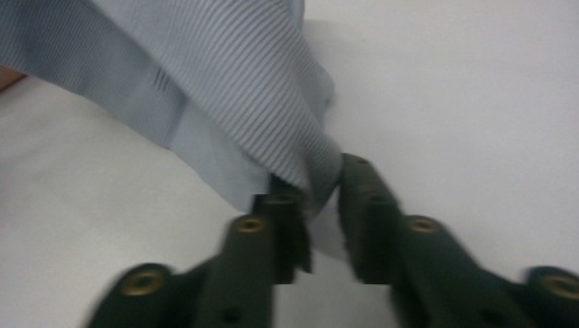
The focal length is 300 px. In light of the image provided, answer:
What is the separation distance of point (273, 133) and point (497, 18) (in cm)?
25.3

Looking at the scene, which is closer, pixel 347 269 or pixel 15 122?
pixel 347 269

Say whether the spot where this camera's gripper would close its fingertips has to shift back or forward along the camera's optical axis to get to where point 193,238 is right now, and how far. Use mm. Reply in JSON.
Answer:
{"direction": "forward", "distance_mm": 46}

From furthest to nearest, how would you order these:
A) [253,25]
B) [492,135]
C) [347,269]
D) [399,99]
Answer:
[399,99]
[492,135]
[347,269]
[253,25]

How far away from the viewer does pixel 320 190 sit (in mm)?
111

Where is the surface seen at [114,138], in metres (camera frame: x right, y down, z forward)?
(-0.131, -0.019, 0.220)

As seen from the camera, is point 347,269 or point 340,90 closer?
point 347,269

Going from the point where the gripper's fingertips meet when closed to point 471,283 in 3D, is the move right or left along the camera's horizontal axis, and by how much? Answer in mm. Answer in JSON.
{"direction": "right", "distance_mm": 24}

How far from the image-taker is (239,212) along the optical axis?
164mm

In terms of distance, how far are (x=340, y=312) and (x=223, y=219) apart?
76mm

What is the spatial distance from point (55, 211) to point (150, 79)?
4.04 inches

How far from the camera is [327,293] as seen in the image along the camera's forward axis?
0.432 ft

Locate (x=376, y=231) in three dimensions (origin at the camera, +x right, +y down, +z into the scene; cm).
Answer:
(2.2, 1.7, 7.5)

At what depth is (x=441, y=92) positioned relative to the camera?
19.6cm

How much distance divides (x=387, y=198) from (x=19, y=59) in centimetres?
19.5

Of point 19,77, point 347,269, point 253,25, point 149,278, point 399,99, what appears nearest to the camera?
point 149,278

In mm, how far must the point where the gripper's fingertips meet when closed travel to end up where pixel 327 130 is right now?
85

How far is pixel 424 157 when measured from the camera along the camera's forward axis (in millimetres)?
167

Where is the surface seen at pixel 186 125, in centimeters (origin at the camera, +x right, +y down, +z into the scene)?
(-6.5, -2.5, 18.9)

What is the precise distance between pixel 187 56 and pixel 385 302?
121 millimetres

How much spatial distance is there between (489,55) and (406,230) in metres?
0.21

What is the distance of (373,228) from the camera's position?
75 mm

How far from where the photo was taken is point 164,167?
194 mm

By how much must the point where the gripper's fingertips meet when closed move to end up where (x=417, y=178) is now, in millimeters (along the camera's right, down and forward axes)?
(60, 1, 47)

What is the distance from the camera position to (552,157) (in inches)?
6.06

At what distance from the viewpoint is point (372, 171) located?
0.09m

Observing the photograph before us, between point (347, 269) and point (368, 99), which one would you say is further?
point (368, 99)
